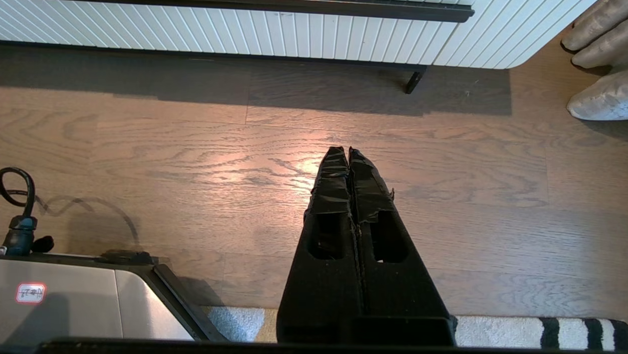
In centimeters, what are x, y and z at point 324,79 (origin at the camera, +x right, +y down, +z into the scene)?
(2.2, -20.7, 68.6)

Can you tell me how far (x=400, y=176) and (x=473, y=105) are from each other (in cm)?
22.0

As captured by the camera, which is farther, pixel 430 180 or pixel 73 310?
pixel 430 180

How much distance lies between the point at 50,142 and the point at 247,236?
1.498ft

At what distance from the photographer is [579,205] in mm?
624

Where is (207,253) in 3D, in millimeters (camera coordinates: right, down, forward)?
(-205, 147, 616)

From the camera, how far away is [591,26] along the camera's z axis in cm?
62.8

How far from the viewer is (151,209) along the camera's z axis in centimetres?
63.4

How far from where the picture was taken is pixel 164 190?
64.1 centimetres

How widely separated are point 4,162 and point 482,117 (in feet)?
3.218

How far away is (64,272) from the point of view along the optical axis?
1.201 ft

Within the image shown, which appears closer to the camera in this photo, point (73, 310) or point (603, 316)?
point (73, 310)

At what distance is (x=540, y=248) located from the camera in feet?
1.992

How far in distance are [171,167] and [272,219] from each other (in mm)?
233

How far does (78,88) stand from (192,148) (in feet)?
0.946

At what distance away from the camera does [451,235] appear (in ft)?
2.007

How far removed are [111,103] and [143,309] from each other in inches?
19.79

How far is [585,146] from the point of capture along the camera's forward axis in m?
0.647

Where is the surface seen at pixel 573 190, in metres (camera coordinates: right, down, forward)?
(0.518, 0.027, 0.630)

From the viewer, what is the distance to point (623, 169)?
2.097 ft

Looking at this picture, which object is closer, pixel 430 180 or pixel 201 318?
pixel 201 318
